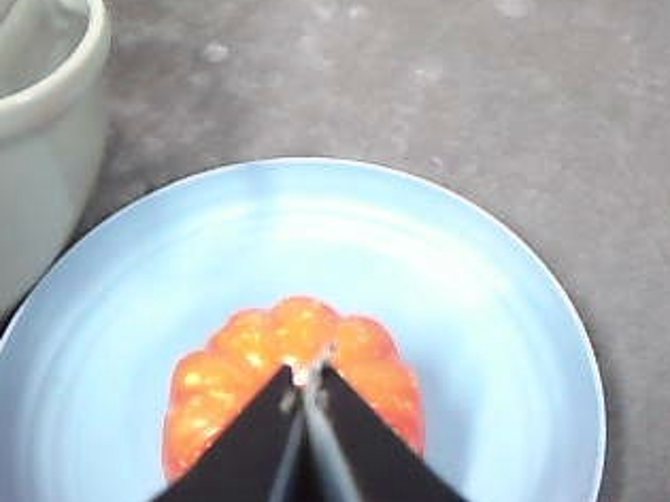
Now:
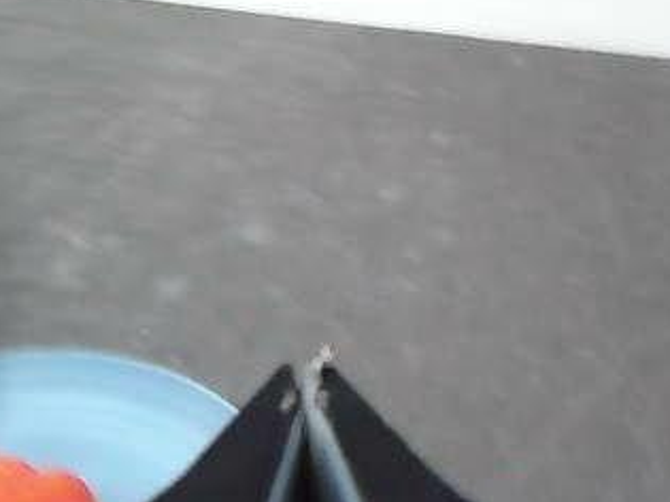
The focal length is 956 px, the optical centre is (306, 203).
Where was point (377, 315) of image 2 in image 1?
[656, 112]
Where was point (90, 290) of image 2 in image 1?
[341, 71]
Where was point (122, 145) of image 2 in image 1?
out of view
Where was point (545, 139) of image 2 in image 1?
out of view
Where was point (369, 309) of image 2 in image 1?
[646, 104]
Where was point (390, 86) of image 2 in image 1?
out of view
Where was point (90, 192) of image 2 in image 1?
out of view
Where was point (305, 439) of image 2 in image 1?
on the gripper
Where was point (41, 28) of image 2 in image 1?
out of view
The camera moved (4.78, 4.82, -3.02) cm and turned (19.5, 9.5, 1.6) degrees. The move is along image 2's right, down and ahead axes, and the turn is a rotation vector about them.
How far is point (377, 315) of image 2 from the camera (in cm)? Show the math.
In image 1: (656, 112)
Lens distortion: small
Without the rotation = (656, 112) rotated by (-19.5, -9.5, -1.6) degrees = (492, 432)
Shift in y = 432 - 315 = 117 px
Pixels from centre = 432 - 203 = 229 px
Depth = (focal length * move down - pixels from centre * move ahead) / shift = (956 * 4.82 - 229 * (-3.02)) / 117 = (4607.92 - (-691.58)) / 117 = 5299.5 / 117 = 45.3 cm
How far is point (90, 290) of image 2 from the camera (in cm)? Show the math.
In image 1: (341, 71)
Lens distortion: small
Without the rotation = (341, 71) rotated by (-19.5, -9.5, -1.6) degrees = (181, 402)
Shift in y = 402 - 290 = 112 px
Pixels from centre = 402 - 203 = 199 px
Depth = (focal length * move down - pixels from centre * move ahead) / shift = (956 * 4.82 - 199 * (-3.02)) / 112 = (4607.92 - (-600.98)) / 112 = 5208.9 / 112 = 46.5 cm
